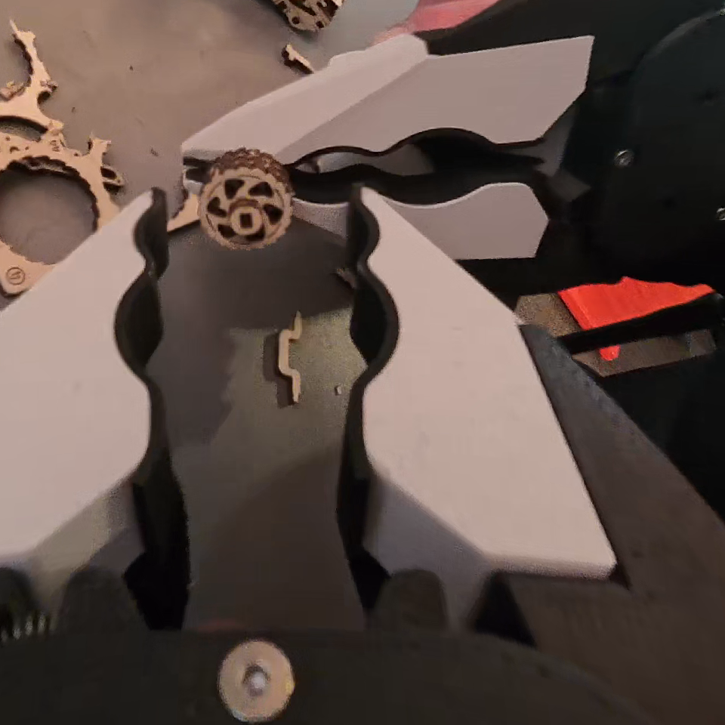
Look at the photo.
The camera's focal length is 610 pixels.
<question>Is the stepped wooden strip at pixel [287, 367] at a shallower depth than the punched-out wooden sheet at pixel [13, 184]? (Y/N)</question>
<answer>N</answer>
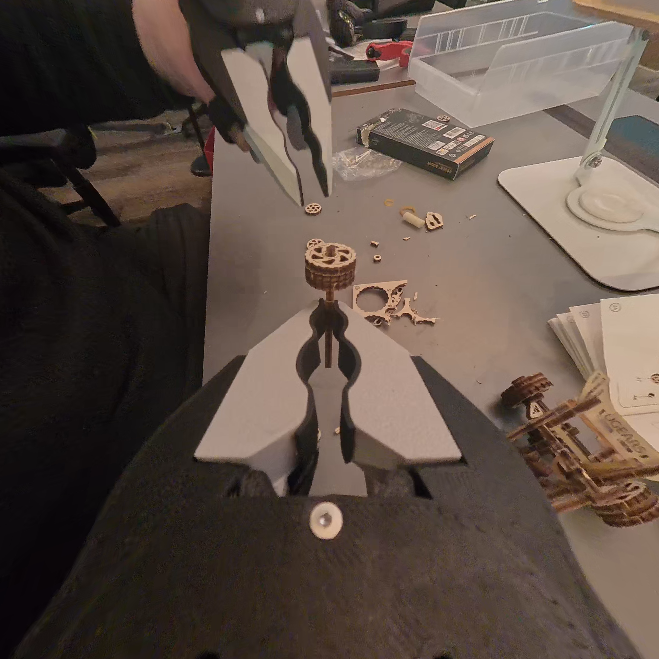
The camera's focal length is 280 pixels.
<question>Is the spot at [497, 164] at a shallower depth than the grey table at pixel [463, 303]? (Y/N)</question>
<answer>N</answer>
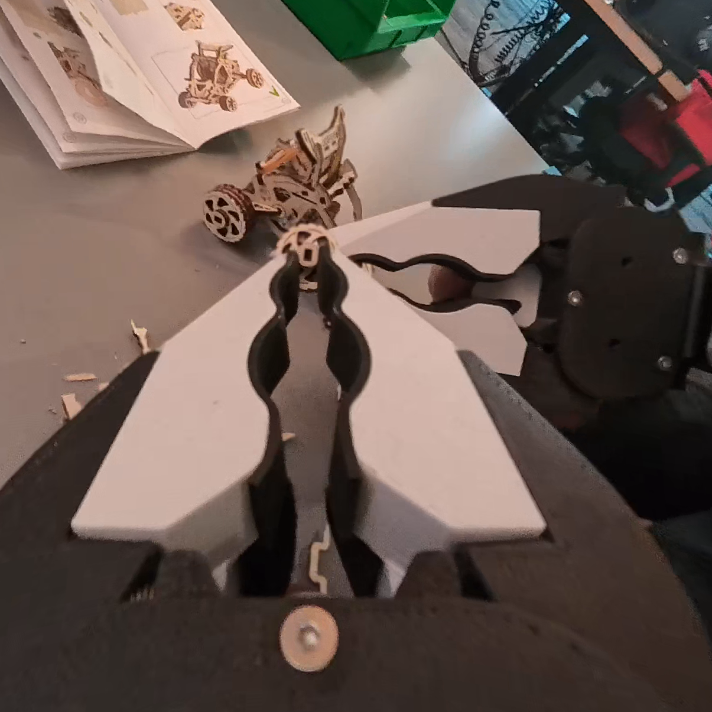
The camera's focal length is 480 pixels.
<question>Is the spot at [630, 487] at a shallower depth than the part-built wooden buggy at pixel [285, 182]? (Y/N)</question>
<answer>N</answer>
